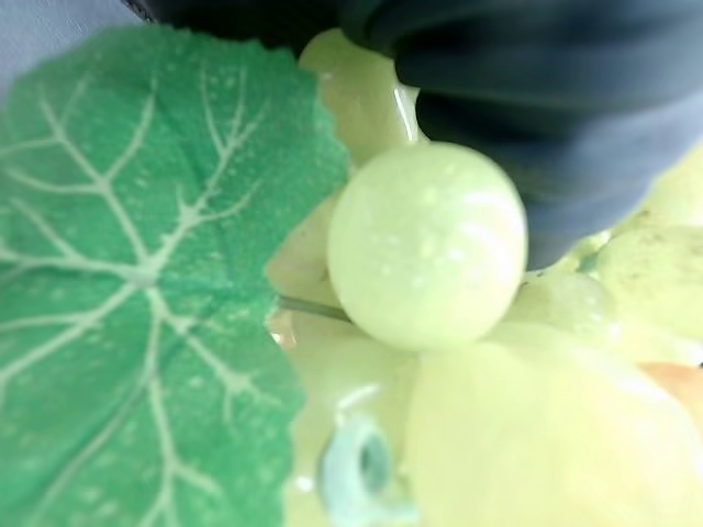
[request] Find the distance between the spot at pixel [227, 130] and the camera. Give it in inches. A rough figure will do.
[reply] 3 in
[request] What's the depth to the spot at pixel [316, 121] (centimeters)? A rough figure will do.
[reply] 7 cm
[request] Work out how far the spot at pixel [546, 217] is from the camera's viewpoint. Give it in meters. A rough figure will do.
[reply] 0.07 m
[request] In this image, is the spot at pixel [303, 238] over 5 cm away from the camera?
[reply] yes
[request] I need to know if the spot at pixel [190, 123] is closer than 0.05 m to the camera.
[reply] no
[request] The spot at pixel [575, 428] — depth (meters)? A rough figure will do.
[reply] 0.06 m
